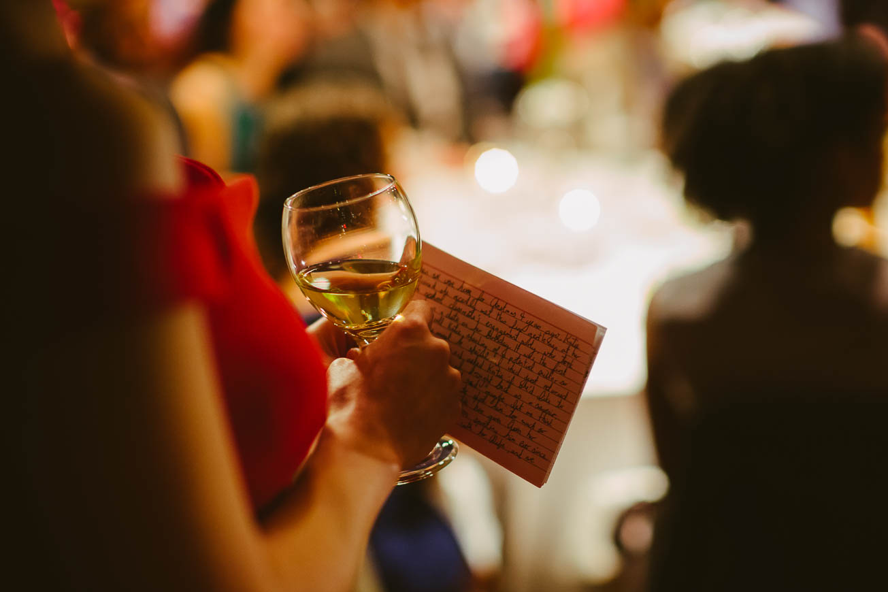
The handwritten note card — how long is it? Answer: 13.8 cm
To pick up the wine glass seen at (357, 265), how wide is it across? Answer: 7.1 cm
What's the end-to-end length of the wine glass seen at (357, 265)? Answer: 17.2 cm
Estimate depth: the wine glass seen at (357, 265). Answer: 55.5 cm
Range to the handwritten note card? Answer: 53.5 cm
